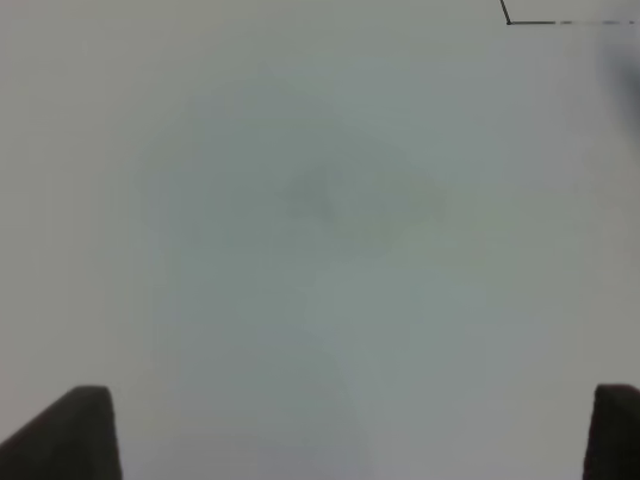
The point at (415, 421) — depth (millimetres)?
roughly 357 mm
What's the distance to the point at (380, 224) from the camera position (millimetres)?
roughly 419 mm
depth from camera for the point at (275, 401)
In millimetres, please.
roughly 359 mm
